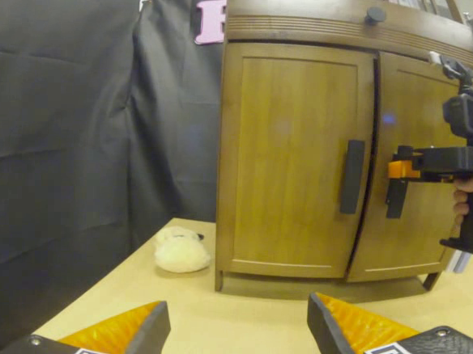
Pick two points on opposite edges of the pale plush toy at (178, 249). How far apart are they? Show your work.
Actual span ≈ 14.1 cm
Edge pixels: (155, 249), (205, 249)
Span in the image = 205 - 155 = 50 px
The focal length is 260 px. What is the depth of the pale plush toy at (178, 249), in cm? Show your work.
Depth = focal length × actual span / span in the image = 260 × 14.1 / 50 = 73.3 cm
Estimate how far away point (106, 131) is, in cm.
114.5
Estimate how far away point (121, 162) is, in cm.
124.4
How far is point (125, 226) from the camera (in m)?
1.257
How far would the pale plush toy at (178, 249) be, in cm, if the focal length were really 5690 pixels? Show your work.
Depth = focal length × actual span / span in the image = 5690 × 14.1 / 50 = 1604.6 cm
